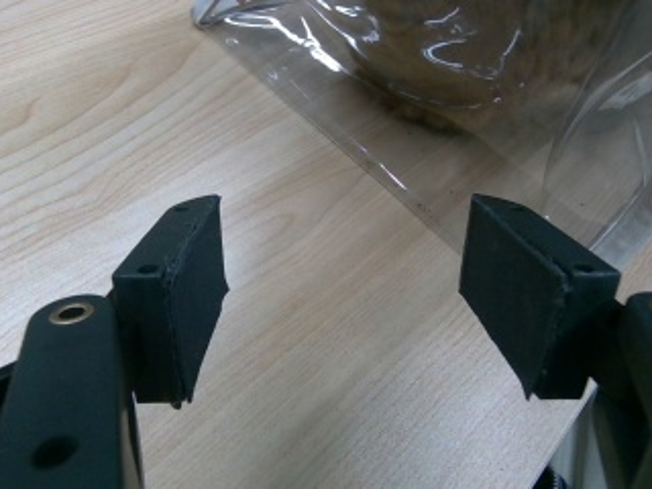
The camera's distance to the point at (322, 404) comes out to 14.6 centimetres.
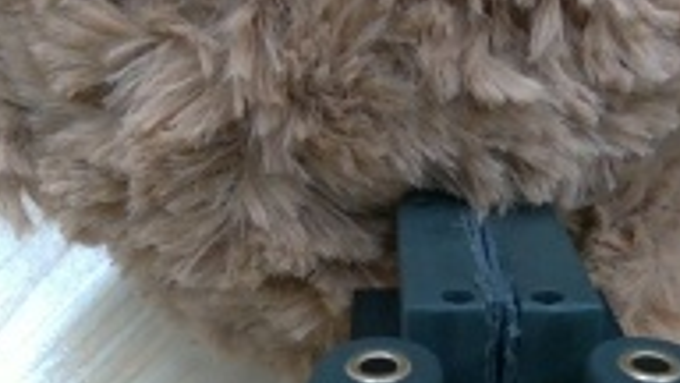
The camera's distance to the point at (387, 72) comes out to 10.3 centimetres.
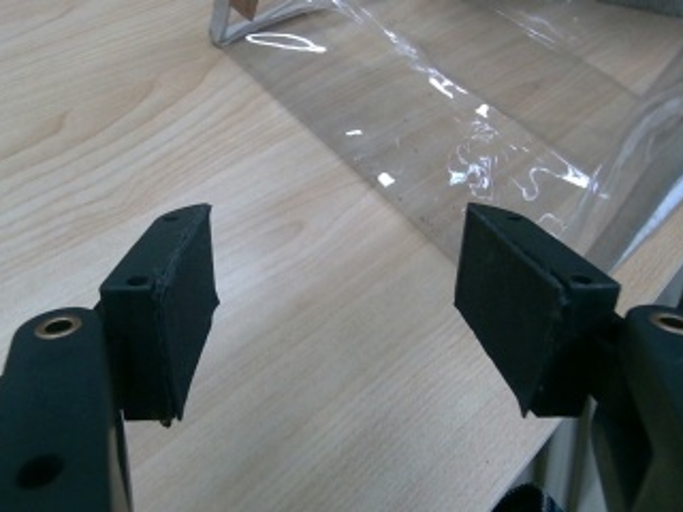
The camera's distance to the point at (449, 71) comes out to 29.4 centimetres.
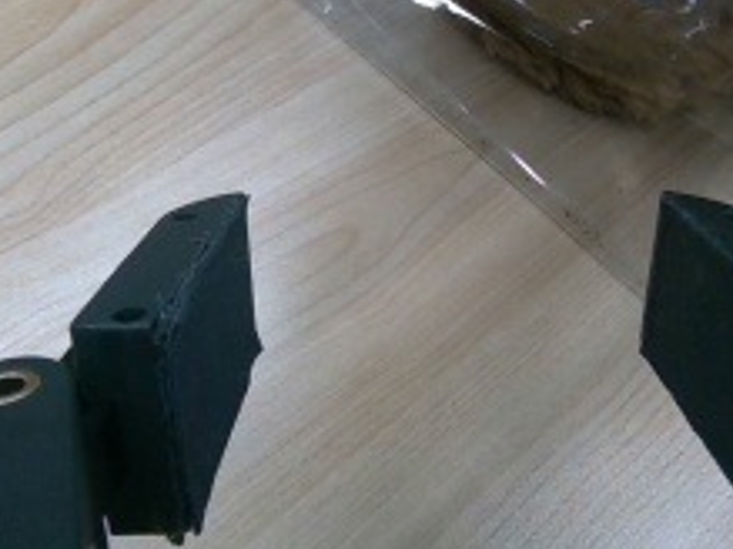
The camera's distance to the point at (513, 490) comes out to 15.1 centimetres.
